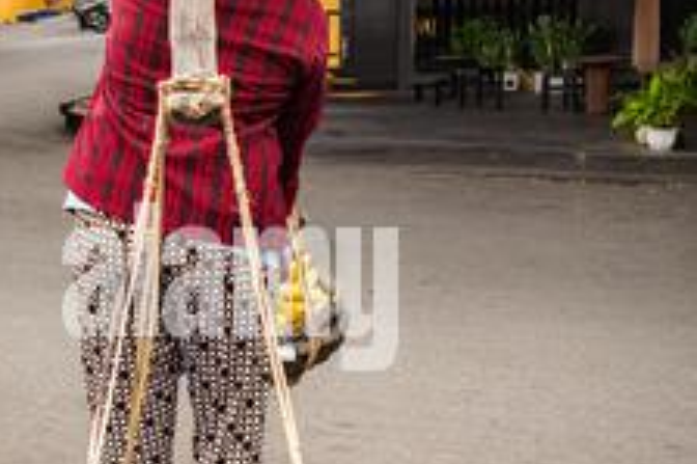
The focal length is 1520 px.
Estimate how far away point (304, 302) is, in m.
3.34
